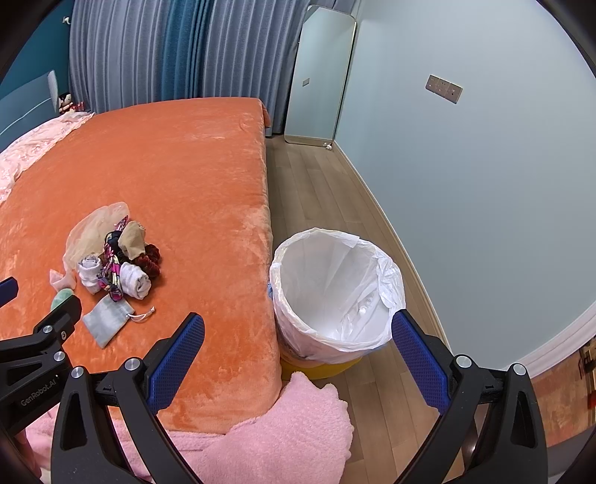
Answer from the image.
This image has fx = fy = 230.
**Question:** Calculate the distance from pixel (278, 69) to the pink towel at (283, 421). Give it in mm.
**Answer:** 2166

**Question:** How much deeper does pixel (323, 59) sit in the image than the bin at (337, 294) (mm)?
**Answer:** 963

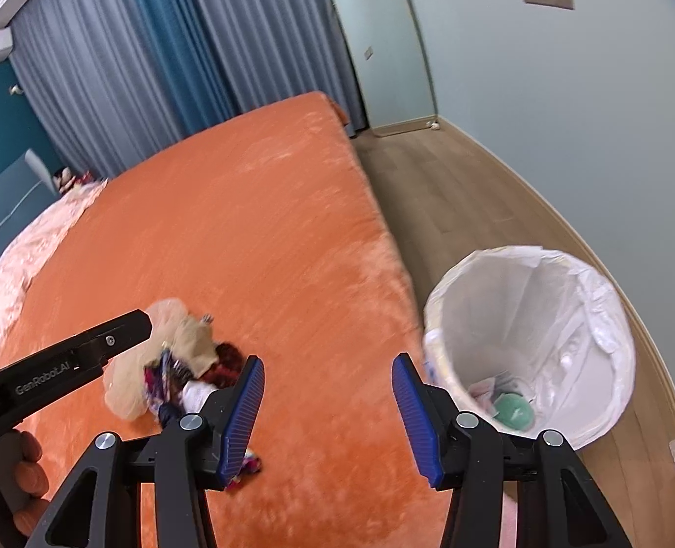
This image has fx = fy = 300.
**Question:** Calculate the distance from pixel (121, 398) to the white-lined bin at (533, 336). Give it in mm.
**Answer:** 574

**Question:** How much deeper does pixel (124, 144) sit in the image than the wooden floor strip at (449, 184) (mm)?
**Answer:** 351

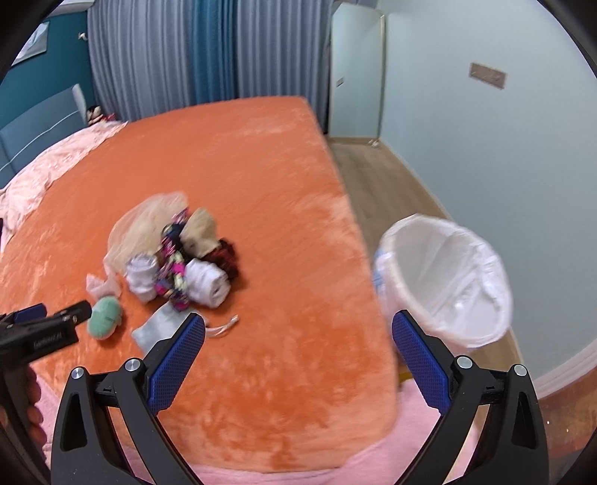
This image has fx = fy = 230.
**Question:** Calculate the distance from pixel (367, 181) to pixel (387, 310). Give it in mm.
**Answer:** 1317

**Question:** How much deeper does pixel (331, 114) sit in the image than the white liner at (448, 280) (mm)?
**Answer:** 1414

